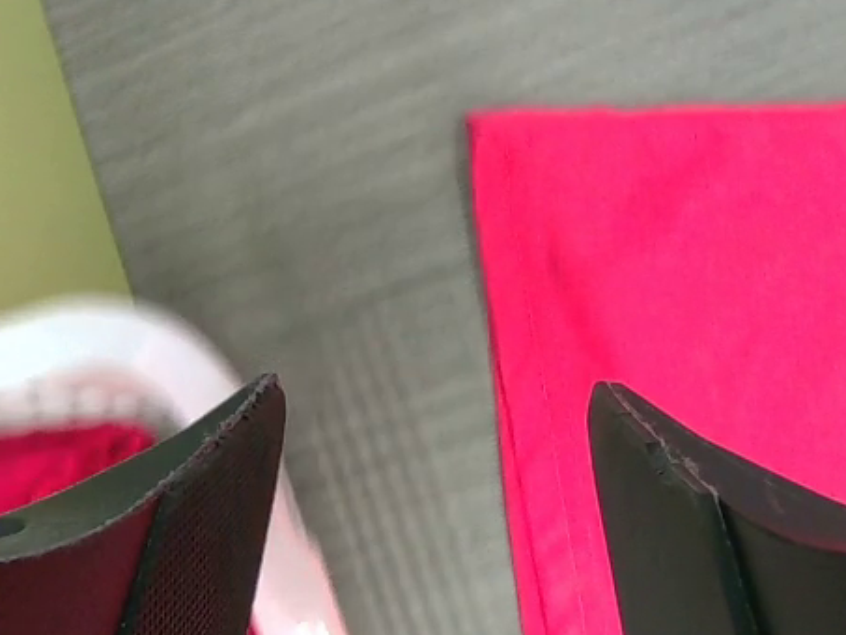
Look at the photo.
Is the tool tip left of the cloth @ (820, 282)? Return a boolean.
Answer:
True
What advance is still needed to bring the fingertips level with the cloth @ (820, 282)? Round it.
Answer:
That'd be 7 centimeters.
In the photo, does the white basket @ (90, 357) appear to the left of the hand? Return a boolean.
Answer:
True
